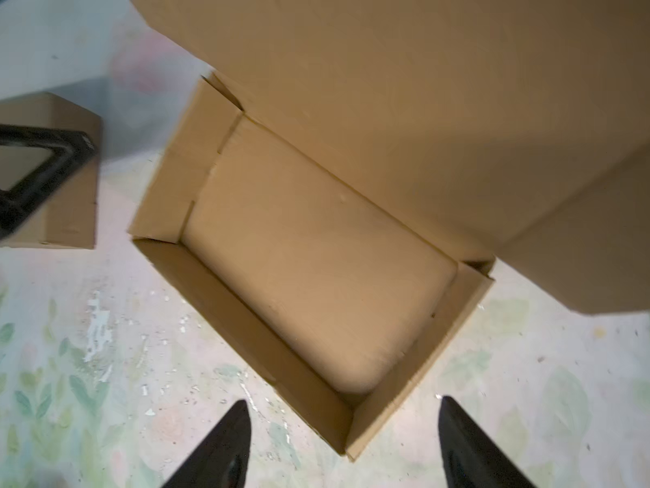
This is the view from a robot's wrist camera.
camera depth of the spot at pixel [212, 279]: 11.7 in.
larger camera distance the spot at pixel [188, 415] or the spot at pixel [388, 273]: The spot at pixel [188, 415].
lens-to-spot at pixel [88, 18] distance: 15.9 in.
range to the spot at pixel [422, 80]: 3.3 in.
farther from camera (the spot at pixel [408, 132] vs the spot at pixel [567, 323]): The spot at pixel [567, 323].
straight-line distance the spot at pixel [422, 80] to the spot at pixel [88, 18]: 20.7 in.
